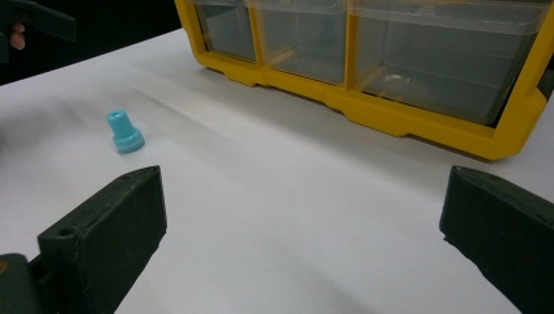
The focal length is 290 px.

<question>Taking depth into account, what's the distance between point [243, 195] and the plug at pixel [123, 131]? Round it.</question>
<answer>0.14 m.</answer>
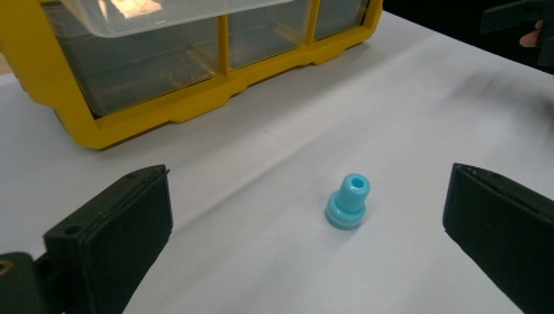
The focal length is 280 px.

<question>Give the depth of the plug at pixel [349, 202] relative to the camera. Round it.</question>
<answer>0.18 m.</answer>
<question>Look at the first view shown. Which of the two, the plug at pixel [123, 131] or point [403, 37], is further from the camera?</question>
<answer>The plug at pixel [123, 131].</answer>
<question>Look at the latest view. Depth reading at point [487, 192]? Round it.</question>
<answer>0.07 m.</answer>
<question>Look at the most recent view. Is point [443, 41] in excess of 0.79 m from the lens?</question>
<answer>No.</answer>
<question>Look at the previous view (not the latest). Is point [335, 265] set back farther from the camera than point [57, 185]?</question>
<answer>No.</answer>
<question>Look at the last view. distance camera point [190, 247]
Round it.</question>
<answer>0.18 m.</answer>
